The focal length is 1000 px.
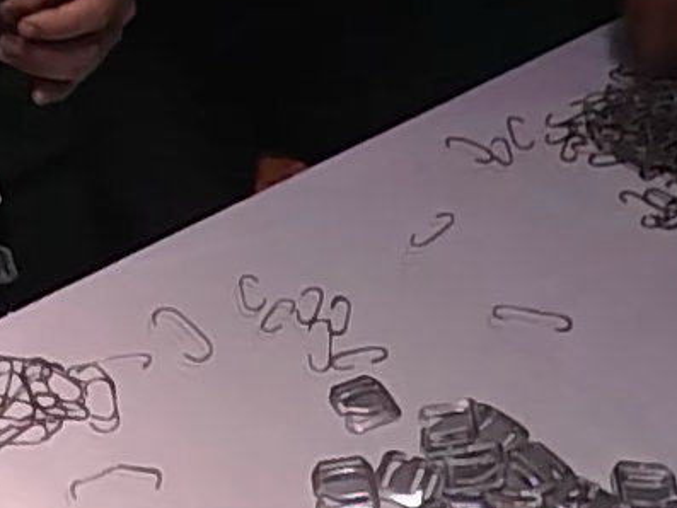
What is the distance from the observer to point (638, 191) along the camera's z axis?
2.294 ft

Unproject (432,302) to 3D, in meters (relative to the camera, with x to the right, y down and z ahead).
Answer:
(0.056, 0.029, 0.607)

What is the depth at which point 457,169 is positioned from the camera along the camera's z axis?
716 mm

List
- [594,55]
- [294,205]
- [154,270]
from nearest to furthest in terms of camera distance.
[154,270] → [294,205] → [594,55]

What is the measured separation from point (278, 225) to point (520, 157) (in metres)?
0.195

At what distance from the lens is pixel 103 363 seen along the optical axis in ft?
1.816

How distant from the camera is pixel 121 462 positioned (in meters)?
0.502

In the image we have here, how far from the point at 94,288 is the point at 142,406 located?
0.106 m

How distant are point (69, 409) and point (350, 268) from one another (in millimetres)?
198

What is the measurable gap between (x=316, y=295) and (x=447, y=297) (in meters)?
0.080

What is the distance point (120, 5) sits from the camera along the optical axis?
22.04 inches

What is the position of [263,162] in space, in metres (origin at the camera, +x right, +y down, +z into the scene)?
(-0.083, -0.100, 1.092)

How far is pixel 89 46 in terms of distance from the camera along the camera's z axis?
0.541 m

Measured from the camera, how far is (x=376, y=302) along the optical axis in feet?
1.993

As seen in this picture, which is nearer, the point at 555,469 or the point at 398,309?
the point at 555,469

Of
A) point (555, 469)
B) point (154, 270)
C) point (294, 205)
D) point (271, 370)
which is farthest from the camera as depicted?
point (294, 205)

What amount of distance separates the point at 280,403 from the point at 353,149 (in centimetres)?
25.5

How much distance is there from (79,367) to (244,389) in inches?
3.70

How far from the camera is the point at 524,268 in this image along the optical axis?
62.8 centimetres

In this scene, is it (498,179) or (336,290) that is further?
(498,179)

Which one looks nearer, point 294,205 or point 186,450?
point 186,450

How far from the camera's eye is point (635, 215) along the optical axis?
0.678m

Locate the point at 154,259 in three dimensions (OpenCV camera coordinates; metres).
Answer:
(-0.117, 0.004, 0.626)
